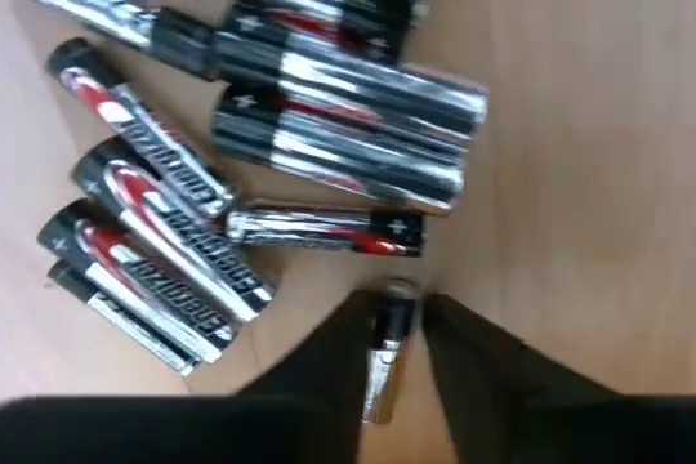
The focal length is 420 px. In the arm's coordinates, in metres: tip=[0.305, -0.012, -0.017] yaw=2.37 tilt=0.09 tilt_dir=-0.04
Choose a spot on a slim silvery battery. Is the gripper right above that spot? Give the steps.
Slim silvery battery: at (387, 347)
Going straight down, the gripper lands at: (407, 309)
Gap right in the picture ≈ -0.005 m
Gap up in the picture ≈ -0.003 m
Picture right, in the arm's axes = (cos(yaw), sin(yaw)) = (cos(2.37), sin(2.37)) = (-0.717, 0.697)
Picture up, in the arm's axes = (-sin(yaw), cos(yaw)) = (-0.697, -0.717)
Move = gap right × picture right + gap up × picture up = -0.005 × (-0.717, 0.697) + (-0.003) × (-0.697, -0.717) = (0.006, -0.001) m
Goal = tip + move = (0.305, -0.012) + (0.006, -0.001) = (0.311, -0.013) m
Distance to move = √(0.006² + (-0.001)²) = 0.006 m
Lined up (within 0.02 m)? 0.006 < 0.02, so yes
